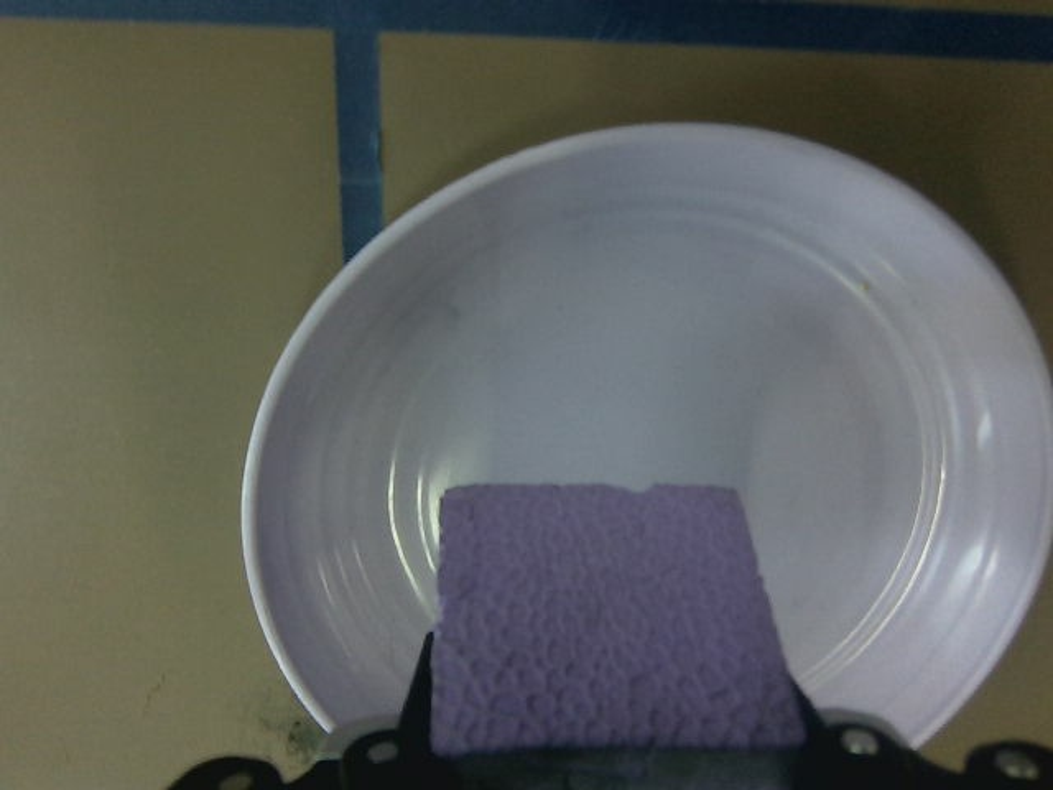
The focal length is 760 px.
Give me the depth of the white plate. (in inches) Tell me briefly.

About 7.6 inches.

